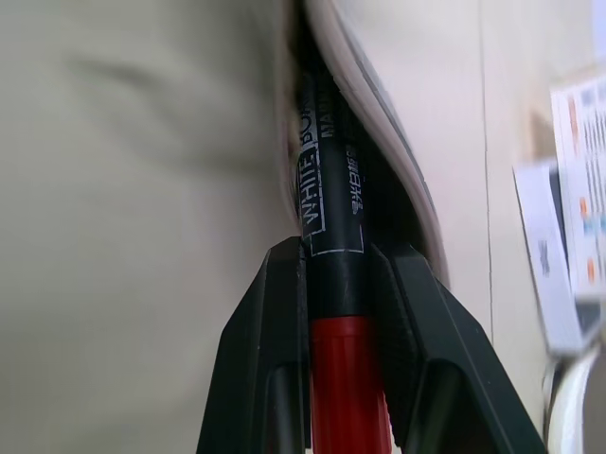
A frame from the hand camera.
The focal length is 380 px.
At what distance from the camera does the surface at [306, 382] appear in cm?
Answer:
That's 6.1 centimetres.
Estimate depth: the surface at [588, 232]. Measure in cm.
Answer:
Estimated at 32.9 centimetres.
How far is the surface at [315, 366] from where the picture was taken in cm?
Answer:
7.8 centimetres from the camera.
Say the depth of the surface at [554, 379]. Measure in cm.
Answer:
Depth: 33.9 centimetres.
From this vantage point, how far off is the surface at [485, 126] in cm?
Answer:
About 32.2 centimetres from the camera.
